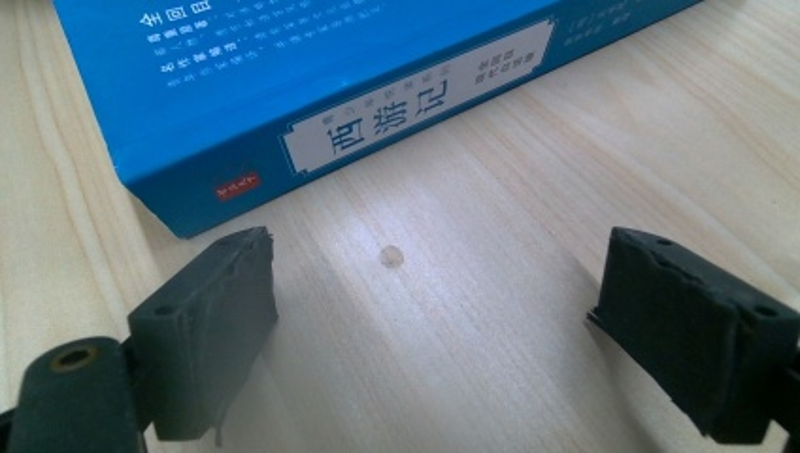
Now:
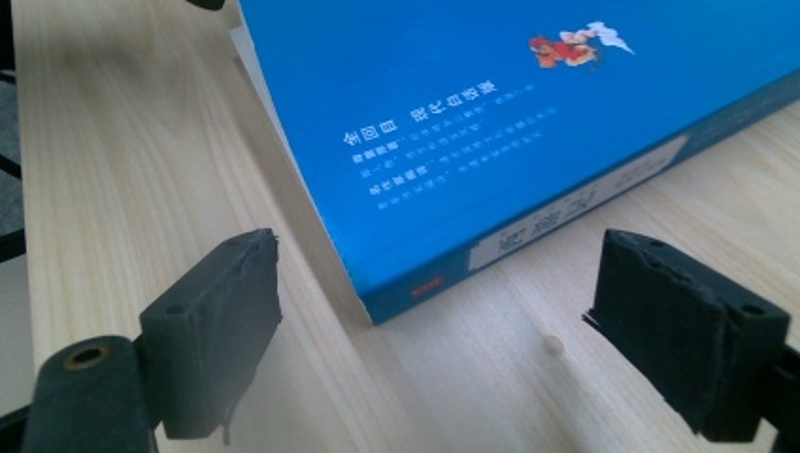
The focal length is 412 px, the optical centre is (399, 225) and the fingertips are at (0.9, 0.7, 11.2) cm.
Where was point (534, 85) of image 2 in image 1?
out of view
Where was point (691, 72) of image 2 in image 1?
out of view
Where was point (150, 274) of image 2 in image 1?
out of view
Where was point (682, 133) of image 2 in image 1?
[546, 14]
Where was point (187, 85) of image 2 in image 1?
out of view
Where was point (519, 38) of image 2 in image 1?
out of view
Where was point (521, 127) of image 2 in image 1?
[359, 3]
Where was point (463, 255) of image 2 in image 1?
[274, 143]
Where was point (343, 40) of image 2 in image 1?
out of view
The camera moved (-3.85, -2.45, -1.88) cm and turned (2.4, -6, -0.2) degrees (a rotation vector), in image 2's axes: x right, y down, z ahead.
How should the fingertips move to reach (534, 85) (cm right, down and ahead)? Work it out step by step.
Same point in image 1: out of view, so can't triangulate
Estimated depth ≈ 14.1 cm
Right of the camera = (x − centre x) × depth ÷ focal length = (534 − 399) × 14.1 ÷ 412 = 4.6 cm
Down from the camera = (y − centre y) × depth ÷ focal length = (85 − 225) × 14.1 ÷ 412 = -4.8 cm
From the fingertips = (right, down, depth) − fingertips = (4.6, -4.8, 14.1) − (0.9, 0.7, 11.2) = (3.7, -5.5, 2.9) cm
Would closing now pinch that exact spot? no
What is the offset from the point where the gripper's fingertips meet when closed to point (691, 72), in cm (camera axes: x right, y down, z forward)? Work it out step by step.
Same point in image 1: out of view, so can't triangulate
Estimated depth ≈ 14.0 cm
Right of the camera ≈ 10.1 cm
Down from the camera ≈ -5.3 cm
From the fingertips = (right, down, depth) − fingertips = (10.1, -5.3, 14.0) − (0.9, 0.7, 11.2) = (9.2, -6.0, 2.8) cm
Would closing now pinch that exact spot? no
